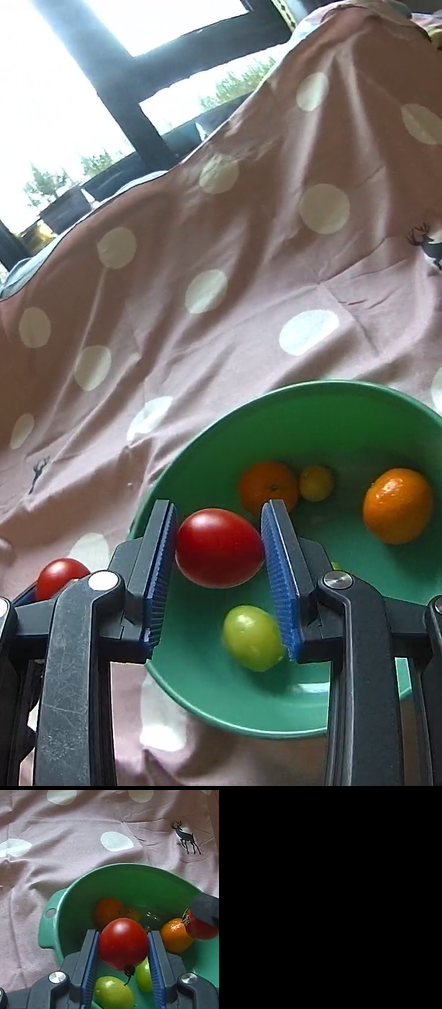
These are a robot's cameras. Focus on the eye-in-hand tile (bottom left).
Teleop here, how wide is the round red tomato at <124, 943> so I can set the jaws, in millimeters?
27 millimeters
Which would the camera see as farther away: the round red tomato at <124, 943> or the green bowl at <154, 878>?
the green bowl
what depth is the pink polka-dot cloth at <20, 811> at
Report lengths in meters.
0.38 meters
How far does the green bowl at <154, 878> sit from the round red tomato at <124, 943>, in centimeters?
19 centimeters
